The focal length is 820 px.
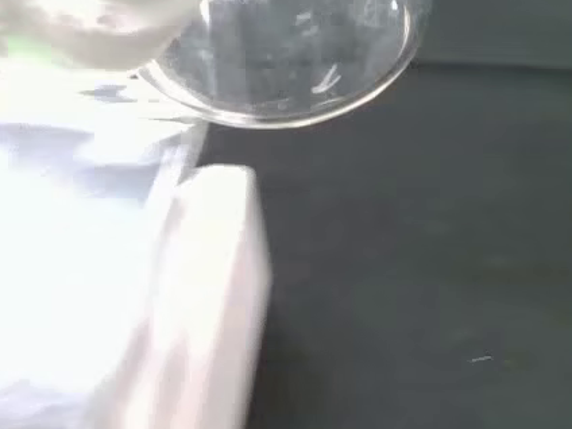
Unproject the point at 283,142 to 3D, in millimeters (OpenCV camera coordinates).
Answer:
(-1, -30, 335)

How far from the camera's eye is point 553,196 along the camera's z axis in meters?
0.30

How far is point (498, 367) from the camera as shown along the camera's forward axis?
255mm

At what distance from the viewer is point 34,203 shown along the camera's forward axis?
0.32m

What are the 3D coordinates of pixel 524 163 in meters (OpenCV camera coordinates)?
(0.092, -0.020, 0.317)

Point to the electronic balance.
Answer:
[189,312]

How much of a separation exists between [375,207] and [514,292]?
0.197ft

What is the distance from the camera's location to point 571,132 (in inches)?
12.88

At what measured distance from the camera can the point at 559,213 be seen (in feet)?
0.97

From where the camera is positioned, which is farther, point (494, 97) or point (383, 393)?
point (494, 97)

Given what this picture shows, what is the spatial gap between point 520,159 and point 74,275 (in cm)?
17.2

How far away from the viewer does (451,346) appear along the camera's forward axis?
262 millimetres

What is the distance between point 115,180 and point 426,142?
124 mm

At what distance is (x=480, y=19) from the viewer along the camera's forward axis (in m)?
0.39

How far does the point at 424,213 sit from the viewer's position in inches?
11.87

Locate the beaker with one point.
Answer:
(283, 43)

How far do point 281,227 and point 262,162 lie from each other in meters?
0.04
